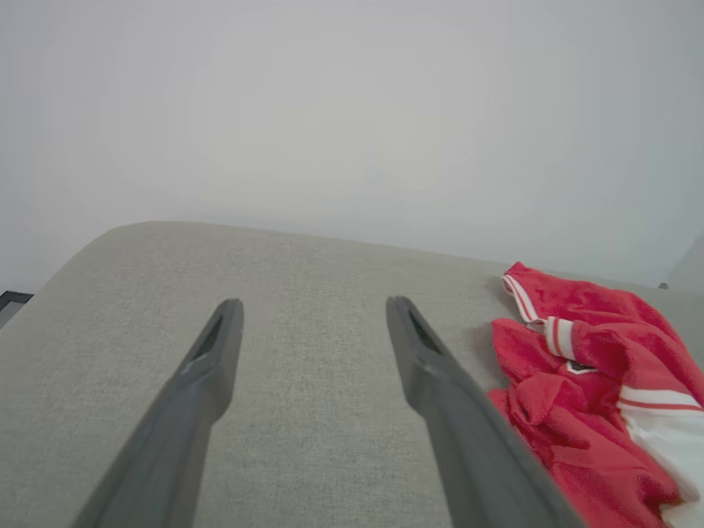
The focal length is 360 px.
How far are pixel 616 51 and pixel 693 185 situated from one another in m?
0.307

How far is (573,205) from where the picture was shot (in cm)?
62.6

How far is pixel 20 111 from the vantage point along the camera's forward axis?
44.9cm

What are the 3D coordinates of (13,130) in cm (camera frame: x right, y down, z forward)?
(-49.8, -19.6, 46.2)

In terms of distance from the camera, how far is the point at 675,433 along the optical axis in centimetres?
24.2

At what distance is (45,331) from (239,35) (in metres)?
0.396

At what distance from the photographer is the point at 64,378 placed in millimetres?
247

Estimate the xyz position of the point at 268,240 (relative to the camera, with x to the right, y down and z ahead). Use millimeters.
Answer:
(-102, -29, 433)

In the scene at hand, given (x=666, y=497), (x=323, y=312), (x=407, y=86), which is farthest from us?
(x=407, y=86)

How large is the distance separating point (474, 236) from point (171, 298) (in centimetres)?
49.4

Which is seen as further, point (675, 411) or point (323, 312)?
point (323, 312)

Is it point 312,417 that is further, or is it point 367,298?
point 367,298

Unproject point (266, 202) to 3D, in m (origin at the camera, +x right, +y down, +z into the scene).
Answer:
(-0.136, -0.098, 0.559)

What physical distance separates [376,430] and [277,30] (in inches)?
18.04

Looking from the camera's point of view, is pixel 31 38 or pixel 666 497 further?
pixel 31 38

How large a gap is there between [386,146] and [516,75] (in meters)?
0.195

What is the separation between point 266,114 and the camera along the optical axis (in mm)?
487

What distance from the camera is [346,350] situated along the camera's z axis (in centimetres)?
30.5

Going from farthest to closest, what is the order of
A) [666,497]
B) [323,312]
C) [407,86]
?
[407,86], [323,312], [666,497]

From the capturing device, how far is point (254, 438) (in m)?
0.238

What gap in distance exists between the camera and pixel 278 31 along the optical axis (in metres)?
0.430

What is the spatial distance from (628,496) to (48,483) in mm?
342

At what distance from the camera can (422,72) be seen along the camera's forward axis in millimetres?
480
